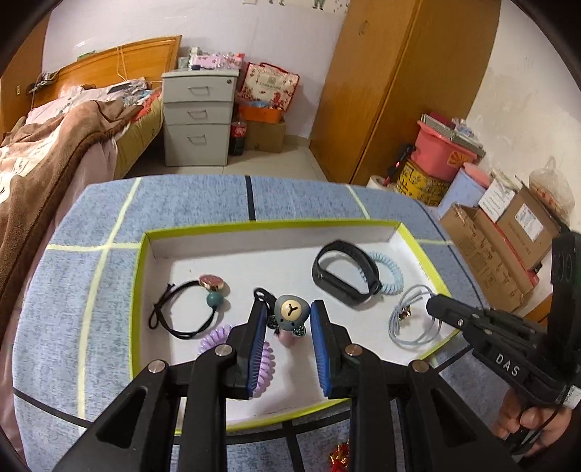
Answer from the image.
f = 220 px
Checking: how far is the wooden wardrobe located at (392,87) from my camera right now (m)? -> Approx. 0.677 metres
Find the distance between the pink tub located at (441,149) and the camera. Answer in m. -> Approx. 0.726 metres
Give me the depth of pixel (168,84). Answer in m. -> Approx. 0.757 metres
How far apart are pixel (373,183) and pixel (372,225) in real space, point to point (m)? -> Approx. 0.873 metres
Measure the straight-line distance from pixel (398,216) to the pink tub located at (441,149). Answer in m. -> Approx. 0.748 metres
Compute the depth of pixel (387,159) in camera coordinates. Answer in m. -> Approx. 0.957 metres
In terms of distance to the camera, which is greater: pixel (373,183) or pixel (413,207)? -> Pixel (373,183)
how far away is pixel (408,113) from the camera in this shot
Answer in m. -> Approx. 0.767 metres
